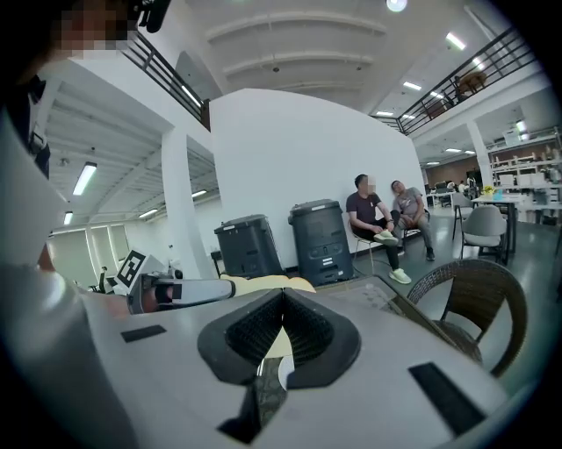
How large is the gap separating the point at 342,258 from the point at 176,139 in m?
2.356

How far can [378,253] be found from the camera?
1.976 metres

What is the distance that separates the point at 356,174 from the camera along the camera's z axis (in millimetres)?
1986

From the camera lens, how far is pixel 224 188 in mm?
2156

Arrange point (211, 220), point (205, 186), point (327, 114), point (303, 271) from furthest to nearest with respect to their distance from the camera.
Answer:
point (211, 220)
point (205, 186)
point (327, 114)
point (303, 271)

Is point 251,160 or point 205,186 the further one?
point 205,186

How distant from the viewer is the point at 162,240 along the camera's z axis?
4869mm

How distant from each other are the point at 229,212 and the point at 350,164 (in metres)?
2.220

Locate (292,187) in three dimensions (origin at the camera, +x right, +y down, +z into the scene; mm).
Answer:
(190, -606, 2077)

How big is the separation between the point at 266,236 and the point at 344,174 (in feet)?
5.398

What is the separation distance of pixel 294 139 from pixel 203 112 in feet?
6.725

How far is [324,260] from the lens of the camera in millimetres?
1328

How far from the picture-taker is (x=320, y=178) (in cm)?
203.3

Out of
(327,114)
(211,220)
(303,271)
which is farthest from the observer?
(211,220)

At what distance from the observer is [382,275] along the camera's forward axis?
1402 millimetres

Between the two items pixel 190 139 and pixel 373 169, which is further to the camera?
pixel 373 169

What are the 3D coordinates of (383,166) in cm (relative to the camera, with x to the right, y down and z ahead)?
(184.3, -106.2, 193.4)

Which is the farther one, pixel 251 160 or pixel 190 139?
pixel 251 160

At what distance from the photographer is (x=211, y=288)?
142mm

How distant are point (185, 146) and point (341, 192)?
7.758 feet

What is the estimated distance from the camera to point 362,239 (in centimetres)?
156.8

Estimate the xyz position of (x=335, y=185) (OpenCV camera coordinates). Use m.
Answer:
(0.895, -0.645, 2.029)

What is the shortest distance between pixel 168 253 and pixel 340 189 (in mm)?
6982
